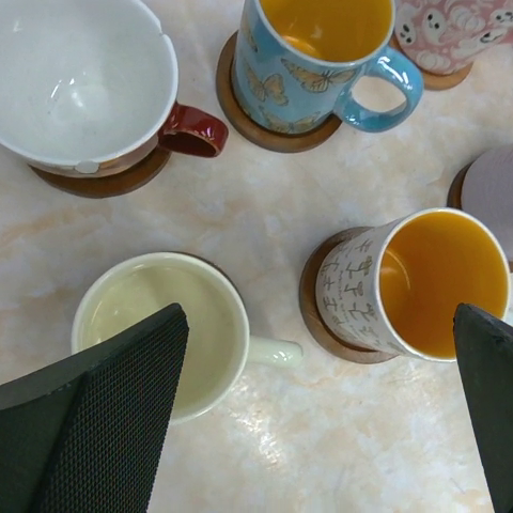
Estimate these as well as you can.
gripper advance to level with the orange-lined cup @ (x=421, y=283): 130 mm
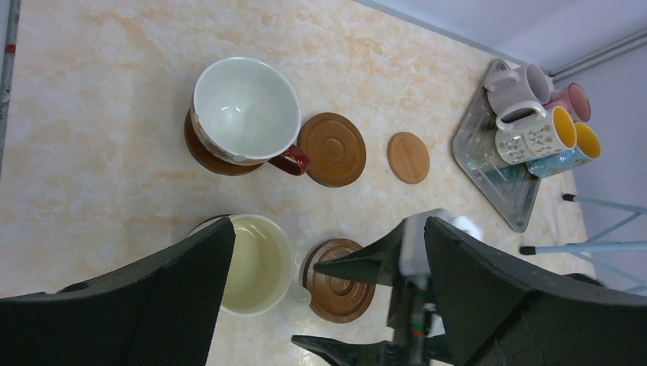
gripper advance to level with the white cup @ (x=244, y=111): 246 mm
